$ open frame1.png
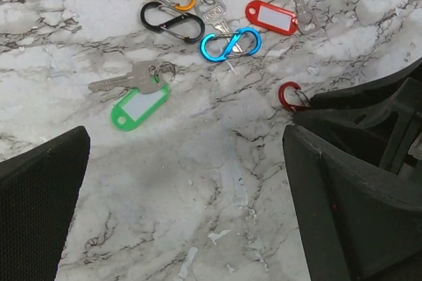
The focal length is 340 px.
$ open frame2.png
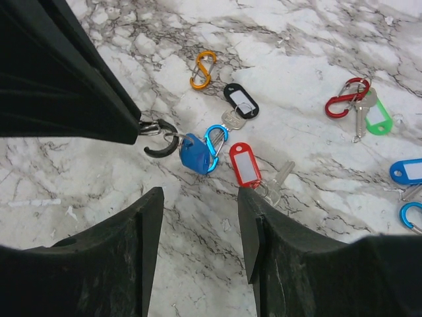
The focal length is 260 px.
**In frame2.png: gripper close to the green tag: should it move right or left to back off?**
left

